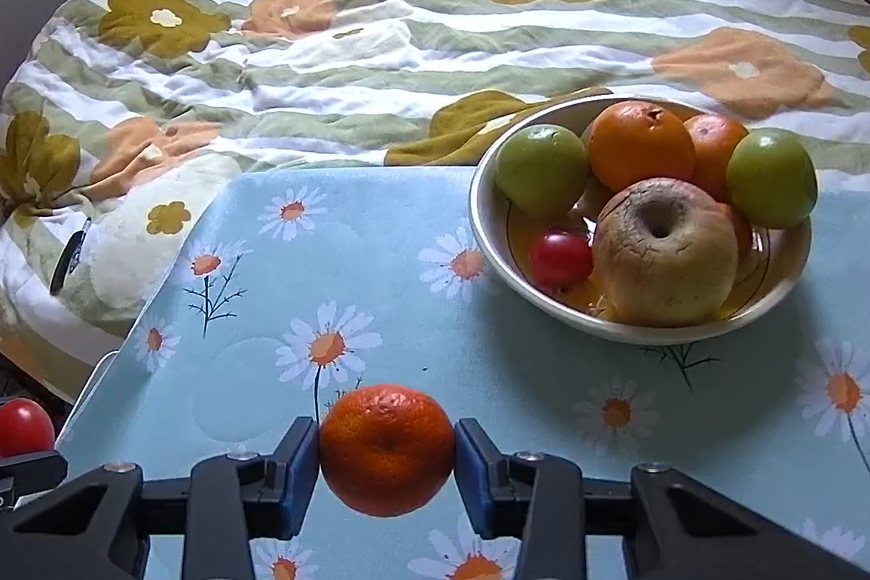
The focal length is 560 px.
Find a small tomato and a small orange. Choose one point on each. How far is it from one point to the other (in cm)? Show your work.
Small tomato: at (560, 259), depth ~ 27.5 cm
Small orange: at (387, 450), depth ~ 12.7 cm
Gap in the image plane ~ 10.5 cm
Depth gap = 27.5 - 12.7 = 14.8 cm
Distance = sqrt(gap in the image plane**2 + depth gap**2) = sqrt(10.5**2 + 14.8**2) = 18.1 cm
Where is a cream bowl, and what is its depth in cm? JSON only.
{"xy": [519, 282], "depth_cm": 26.1}
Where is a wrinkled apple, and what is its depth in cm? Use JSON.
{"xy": [666, 257], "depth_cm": 21.6}
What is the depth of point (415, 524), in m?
0.24
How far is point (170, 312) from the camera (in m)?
0.36
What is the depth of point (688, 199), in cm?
22.1
